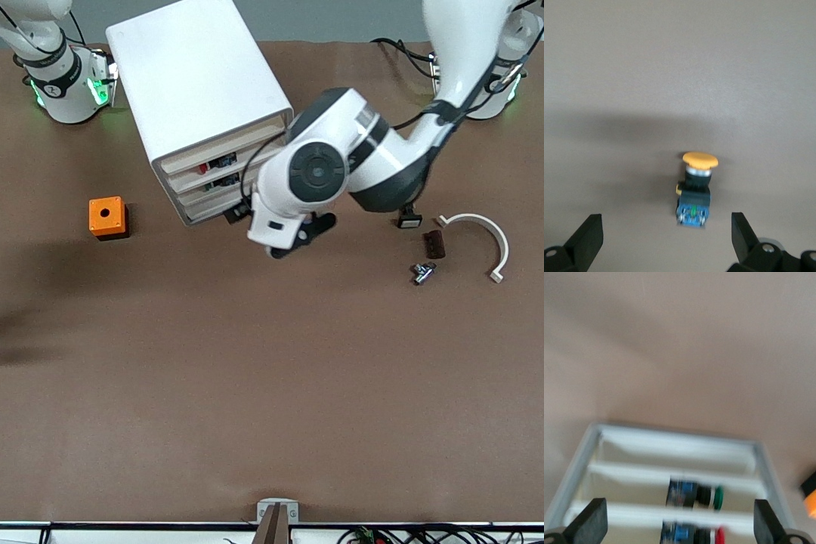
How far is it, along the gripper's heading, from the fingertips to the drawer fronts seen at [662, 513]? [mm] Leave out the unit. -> 128
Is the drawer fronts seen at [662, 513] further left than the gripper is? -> yep
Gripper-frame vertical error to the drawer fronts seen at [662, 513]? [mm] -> down 62
